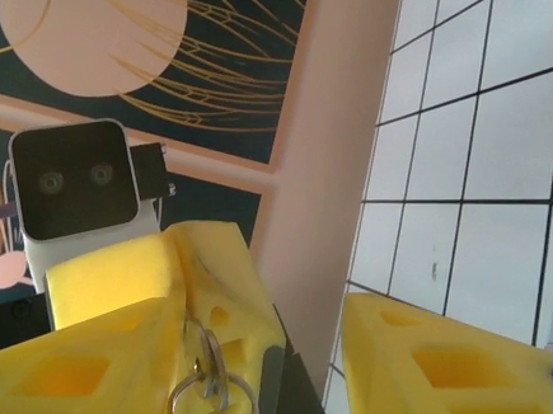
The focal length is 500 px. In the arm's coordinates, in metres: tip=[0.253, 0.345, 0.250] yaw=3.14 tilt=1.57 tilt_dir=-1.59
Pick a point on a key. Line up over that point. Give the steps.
Key: pixel (212, 375)
Where the gripper would land: right of the picture
Offset right in the picture: about -0.024 m
Offset up in the picture: about 0.006 m
Picture right, in the arm's axes = (cos(yaw), sin(yaw)) = (cos(3.14), sin(3.14)) = (-1.000, 0.002)
Picture up, in the arm's axes = (-sin(yaw), cos(yaw)) = (-0.002, -1.000)
Move = offset right * picture right + offset up * picture up = -0.024 * (-1.000, 0.002) + 0.006 * (-0.002, -1.000) = (0.024, -0.006) m
Target = tip + move = (0.253, 0.345) + (0.024, -0.006) = (0.277, 0.339) m
Distance to move = sqrt(0.024^2 + (-0.006)^2) = 0.025 m
Lined up already (within 0.02 m)? 0.025 >= 0.02, so no
